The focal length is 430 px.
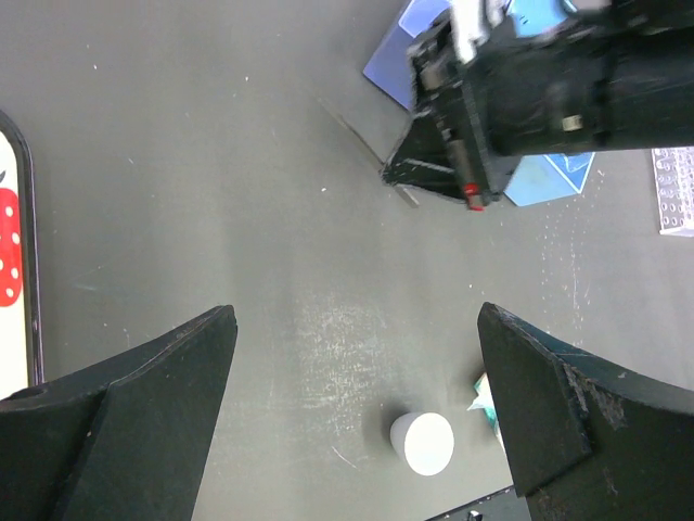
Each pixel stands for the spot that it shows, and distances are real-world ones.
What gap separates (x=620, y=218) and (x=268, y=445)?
1.601 ft

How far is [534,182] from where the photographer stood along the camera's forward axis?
0.401 m

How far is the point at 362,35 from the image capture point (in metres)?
0.391

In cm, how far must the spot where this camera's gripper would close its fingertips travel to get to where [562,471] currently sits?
7.9

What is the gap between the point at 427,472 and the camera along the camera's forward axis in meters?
0.320

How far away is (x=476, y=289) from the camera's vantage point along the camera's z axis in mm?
410

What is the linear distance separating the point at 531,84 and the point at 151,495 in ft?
0.700

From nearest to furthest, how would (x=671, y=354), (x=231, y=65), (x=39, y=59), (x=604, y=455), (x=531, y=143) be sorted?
(x=604, y=455) → (x=531, y=143) → (x=39, y=59) → (x=231, y=65) → (x=671, y=354)

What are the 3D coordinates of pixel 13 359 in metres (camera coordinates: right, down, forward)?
(-0.198, 0.057, 0.244)

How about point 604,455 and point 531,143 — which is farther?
point 531,143

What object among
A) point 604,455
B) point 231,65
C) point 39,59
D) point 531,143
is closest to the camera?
point 604,455

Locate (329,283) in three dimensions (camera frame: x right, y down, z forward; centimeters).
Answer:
(-1.9, 1.8, 34.5)

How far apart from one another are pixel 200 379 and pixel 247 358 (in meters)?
0.201

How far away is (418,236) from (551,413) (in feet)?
0.990

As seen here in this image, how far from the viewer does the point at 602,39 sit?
0.179 m

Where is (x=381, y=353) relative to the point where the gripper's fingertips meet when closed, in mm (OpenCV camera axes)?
(23, 58, 208)

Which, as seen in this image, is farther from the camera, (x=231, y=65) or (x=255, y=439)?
(x=231, y=65)

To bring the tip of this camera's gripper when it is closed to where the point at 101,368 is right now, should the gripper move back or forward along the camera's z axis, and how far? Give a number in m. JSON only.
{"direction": "back", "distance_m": 0.060}

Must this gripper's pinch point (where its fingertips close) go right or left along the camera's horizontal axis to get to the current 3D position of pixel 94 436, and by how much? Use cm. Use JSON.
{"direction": "left", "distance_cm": 4.5}

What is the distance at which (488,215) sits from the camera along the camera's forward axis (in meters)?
0.429

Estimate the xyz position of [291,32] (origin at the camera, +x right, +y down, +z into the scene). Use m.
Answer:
(-0.053, -0.196, 0.360)

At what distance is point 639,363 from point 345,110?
453 millimetres

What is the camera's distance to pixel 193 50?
0.322 m

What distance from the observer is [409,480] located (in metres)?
0.353

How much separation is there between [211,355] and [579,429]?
9.7 cm

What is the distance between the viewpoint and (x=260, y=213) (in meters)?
0.328
